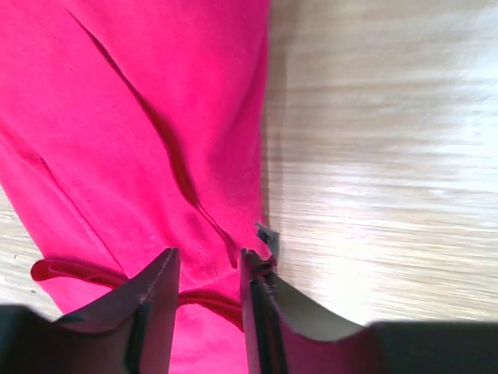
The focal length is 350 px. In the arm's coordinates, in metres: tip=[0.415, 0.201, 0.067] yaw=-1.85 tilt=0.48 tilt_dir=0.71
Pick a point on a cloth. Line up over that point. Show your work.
Cloth: pixel (111, 113)
Where the gripper would land: (240, 207)
Gap right in the picture ~ -0.072 m
Gap up in the picture ~ 0.039 m
Picture right, in the arm's axes = (cos(yaw), sin(yaw)) = (cos(-1.85), sin(-1.85)) = (-0.276, -0.961)
Picture up, in the arm's axes = (-sin(yaw), cos(yaw)) = (0.961, -0.276)
Move = gap right * picture right + gap up * picture up = -0.072 * (-0.276, -0.961) + 0.039 * (0.961, -0.276) = (0.057, 0.058) m
New position = tip + move = (0.415, 0.201) + (0.057, 0.058) = (0.472, 0.259) m
Length of the move = sqrt(0.057**2 + 0.058**2) = 0.081 m
Lined up to begin with (within 0.02 m)? 0.081 >= 0.02, so no
